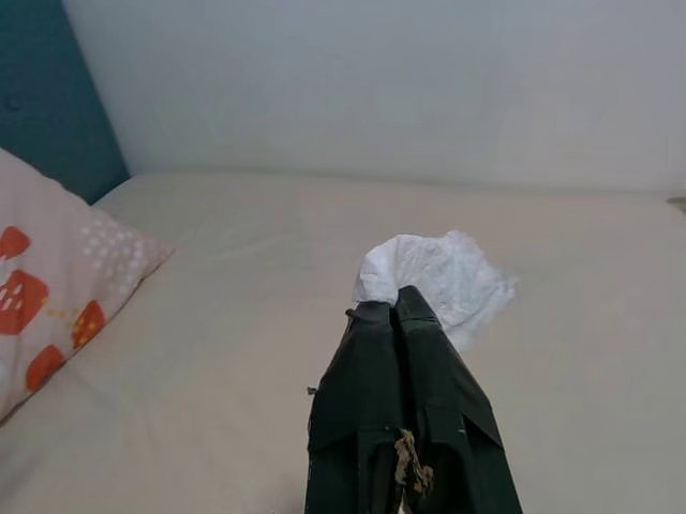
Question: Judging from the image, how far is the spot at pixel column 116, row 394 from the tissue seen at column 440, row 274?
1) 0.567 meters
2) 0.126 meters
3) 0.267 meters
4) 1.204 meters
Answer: 1

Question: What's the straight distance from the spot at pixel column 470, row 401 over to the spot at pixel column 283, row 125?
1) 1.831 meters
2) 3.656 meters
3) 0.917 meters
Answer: 3

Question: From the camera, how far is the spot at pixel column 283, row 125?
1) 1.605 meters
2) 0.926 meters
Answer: 2

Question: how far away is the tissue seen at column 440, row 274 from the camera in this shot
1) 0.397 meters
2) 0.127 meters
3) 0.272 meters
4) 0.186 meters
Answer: 2

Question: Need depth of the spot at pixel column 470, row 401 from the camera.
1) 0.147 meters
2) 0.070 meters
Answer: 2

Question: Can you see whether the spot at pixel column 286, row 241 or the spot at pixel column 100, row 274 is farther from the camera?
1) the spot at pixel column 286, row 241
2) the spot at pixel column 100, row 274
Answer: 1

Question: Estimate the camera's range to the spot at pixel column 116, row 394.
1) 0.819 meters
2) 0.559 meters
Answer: 2

